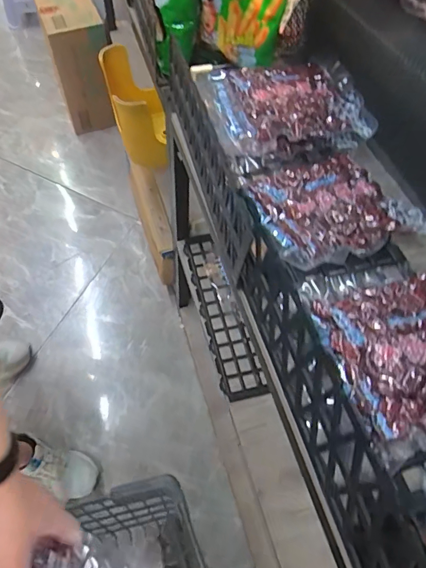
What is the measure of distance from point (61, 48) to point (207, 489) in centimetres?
157.1

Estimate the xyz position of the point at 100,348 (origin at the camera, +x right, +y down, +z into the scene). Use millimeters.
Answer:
(-367, 200, 1285)

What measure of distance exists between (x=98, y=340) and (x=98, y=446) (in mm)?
316

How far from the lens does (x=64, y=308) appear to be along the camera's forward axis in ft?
4.40

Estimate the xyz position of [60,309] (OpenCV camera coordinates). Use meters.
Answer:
(-0.526, 0.082, 1.339)

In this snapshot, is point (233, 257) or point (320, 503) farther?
point (233, 257)

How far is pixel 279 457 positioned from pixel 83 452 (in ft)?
2.01

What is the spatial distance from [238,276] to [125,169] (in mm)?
1361

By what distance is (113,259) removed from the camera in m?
1.45

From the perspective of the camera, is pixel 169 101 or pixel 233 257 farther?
pixel 169 101

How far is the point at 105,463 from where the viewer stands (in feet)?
3.62

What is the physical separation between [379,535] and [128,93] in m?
1.11

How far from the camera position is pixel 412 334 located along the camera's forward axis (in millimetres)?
427

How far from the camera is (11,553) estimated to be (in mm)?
346

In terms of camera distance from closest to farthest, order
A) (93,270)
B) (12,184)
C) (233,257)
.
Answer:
(233,257), (93,270), (12,184)

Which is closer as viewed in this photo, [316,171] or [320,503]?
[320,503]

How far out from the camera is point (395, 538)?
0.29 meters

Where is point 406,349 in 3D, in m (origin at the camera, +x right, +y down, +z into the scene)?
(0.189, 0.062, 0.419)

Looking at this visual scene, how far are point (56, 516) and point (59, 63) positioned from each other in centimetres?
160.7

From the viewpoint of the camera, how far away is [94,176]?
5.418 ft

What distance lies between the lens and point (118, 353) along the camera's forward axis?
50.34 inches

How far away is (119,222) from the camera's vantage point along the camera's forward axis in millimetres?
1534

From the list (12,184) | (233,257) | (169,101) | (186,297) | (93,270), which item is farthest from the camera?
(12,184)
